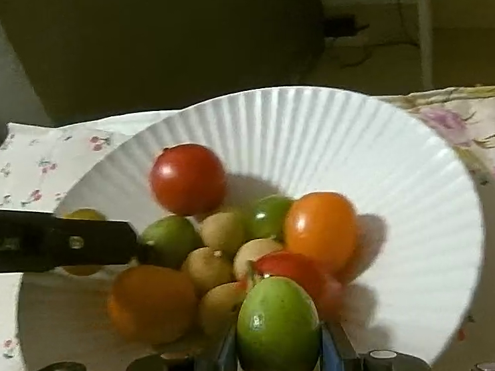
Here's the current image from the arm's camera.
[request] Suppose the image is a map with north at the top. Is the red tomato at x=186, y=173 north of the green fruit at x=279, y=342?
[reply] Yes.
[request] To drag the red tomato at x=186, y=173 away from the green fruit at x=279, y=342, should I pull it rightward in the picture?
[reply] No.
